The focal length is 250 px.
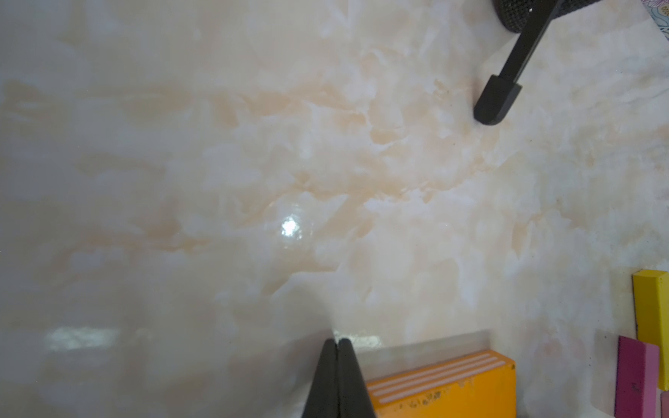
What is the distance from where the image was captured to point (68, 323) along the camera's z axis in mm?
67

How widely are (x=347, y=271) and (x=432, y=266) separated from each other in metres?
0.047

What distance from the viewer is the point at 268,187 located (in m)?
0.091

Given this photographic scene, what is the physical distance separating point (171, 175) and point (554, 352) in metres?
0.235

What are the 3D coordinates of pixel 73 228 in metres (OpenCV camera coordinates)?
(-0.069, 0.005, 0.069)

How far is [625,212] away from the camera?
0.223m

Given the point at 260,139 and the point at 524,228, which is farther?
the point at 524,228

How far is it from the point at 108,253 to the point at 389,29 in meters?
0.132

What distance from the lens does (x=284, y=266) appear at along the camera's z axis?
0.092 m

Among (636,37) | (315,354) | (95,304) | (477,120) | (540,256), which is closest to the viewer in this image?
(95,304)

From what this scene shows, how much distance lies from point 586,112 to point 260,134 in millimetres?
254

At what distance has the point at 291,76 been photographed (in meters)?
0.096

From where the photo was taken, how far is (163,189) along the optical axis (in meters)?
0.077

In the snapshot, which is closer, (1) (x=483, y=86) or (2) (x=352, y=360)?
(2) (x=352, y=360)

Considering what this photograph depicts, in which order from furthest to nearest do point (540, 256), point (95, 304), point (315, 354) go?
point (540, 256)
point (315, 354)
point (95, 304)

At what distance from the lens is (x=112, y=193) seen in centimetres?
7.2

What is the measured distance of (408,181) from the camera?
0.117 meters

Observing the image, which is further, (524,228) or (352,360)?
(524,228)

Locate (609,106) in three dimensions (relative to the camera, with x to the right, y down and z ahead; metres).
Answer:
(0.239, -0.083, 0.216)

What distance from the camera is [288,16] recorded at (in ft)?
0.316

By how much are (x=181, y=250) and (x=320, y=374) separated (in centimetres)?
5.4

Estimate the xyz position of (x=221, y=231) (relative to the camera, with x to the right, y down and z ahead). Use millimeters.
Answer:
(-37, 7, 83)

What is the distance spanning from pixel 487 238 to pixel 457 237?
2.4cm
